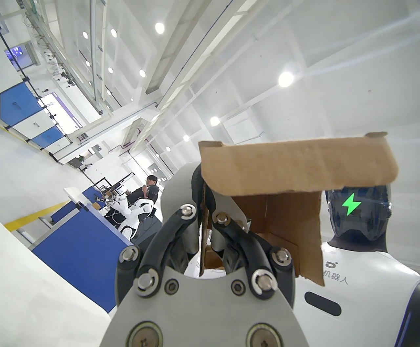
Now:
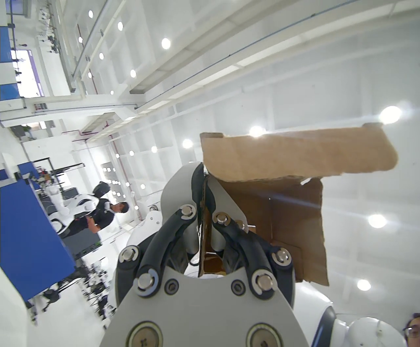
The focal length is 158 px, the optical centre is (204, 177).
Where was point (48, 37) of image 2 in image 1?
[61, 74]
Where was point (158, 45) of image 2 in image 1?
[154, 33]
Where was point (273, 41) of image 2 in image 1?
out of view
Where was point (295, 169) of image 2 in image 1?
moved
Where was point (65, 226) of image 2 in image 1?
[135, 229]
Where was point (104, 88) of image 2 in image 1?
[125, 98]
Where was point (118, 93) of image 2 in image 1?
[137, 99]
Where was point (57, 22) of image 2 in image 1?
[62, 57]
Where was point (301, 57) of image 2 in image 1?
out of view
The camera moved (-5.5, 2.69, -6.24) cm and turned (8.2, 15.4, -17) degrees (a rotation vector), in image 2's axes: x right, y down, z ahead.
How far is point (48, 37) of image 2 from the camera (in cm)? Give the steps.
In image 1: (61, 74)
Lens distortion: too large to triangulate
Depth by eye ~ 423.1 cm
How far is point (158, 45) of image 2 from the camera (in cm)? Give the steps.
In image 1: (154, 33)
Lens distortion: too large to triangulate
Depth by eye ~ 459.2 cm
